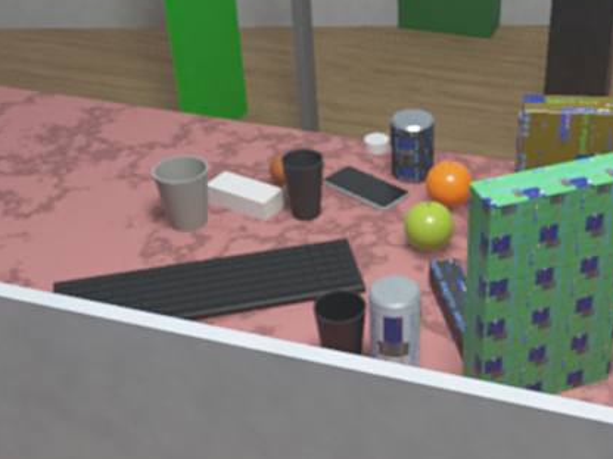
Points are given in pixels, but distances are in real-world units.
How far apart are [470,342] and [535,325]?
0.266 feet

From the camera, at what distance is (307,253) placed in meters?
1.423

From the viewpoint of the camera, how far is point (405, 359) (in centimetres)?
118.5

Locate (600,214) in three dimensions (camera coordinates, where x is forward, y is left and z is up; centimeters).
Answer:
(101.7, -32.6, 1.7)

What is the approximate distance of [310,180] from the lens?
4.857 ft

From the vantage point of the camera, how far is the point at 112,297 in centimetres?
136.9

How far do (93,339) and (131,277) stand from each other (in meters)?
0.304

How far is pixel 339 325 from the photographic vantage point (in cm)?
116.3

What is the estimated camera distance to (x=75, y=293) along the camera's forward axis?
1.378 meters

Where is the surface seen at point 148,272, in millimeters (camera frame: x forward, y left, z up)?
(1409, 229, -64)

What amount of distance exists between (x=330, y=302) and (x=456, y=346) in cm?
18.2

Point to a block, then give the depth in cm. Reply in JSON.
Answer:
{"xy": [245, 196], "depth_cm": 154.1}

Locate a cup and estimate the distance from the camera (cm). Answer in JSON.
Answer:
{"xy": [339, 311], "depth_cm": 122.8}

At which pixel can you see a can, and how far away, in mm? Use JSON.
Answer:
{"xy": [395, 321], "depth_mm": 1148}

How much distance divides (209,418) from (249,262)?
35.5 centimetres

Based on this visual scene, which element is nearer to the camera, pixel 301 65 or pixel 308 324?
pixel 308 324

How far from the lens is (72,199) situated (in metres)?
1.631

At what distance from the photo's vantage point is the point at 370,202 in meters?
1.552
